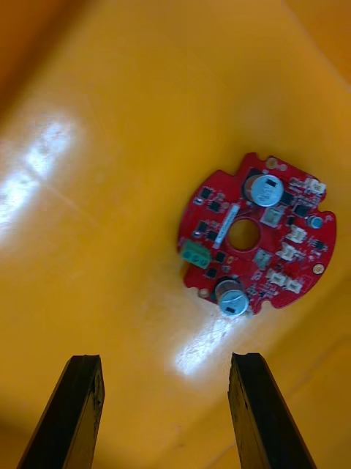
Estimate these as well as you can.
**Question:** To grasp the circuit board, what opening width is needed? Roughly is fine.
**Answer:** 0.09 m

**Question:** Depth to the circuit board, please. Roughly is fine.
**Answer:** 0.16 m

